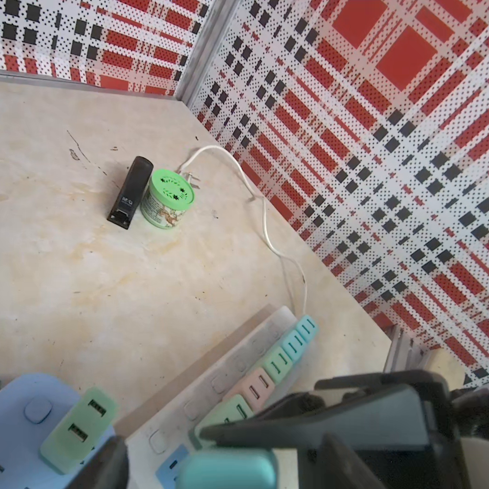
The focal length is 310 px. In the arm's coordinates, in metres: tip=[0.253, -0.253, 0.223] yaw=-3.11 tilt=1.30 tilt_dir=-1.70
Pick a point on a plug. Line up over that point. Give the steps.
Plug: pixel (73, 438)
Going straight down, the gripper lands at: (221, 455)
Offset right in the image ≈ -0.029 m
Offset up in the image ≈ 0.042 m
Image right, in the arm's axes = (cos(yaw), sin(yaw)) = (cos(-3.11), sin(-3.11)) = (-1.000, -0.032)
Image up, in the arm's axes = (-sin(yaw), cos(yaw)) = (0.032, -1.000)
Move = offset right · image right + offset up · image up = -0.029 · (-1.000, -0.032) + 0.042 · (0.032, -1.000) = (0.030, -0.041) m
Target = tip + move = (0.253, -0.253) + (0.030, -0.041) = (0.283, -0.294) m
Distance to move = √(0.030² + (-0.041)²) = 0.051 m
Lined up already (within 0.02 m)? 0.051 ≥ 0.02, so no
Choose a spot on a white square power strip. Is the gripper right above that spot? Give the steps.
White square power strip: pixel (159, 444)
Going straight down, the gripper lands at: (221, 455)
Offset right in the image ≈ 0.044 m (measured in the arm's xy plane; from this camera angle, the point appears left of the landing spot)
Offset up in the image ≈ 0.064 m
Image right, in the arm's axes = (cos(yaw), sin(yaw)) = (cos(-3.11), sin(-3.11)) = (-1.000, -0.032)
Image up, in the arm's axes = (-sin(yaw), cos(yaw)) = (0.032, -1.000)
Move = offset right · image right + offset up · image up = 0.044 · (-1.000, -0.032) + 0.064 · (0.032, -1.000) = (-0.042, -0.065) m
Target = tip + move = (0.253, -0.253) + (-0.042, -0.065) = (0.211, -0.318) m
Distance to move = √((-0.042)² + (-0.065)²) = 0.077 m
Lined up (within 0.02 m)? 0.077 ≥ 0.02, so no
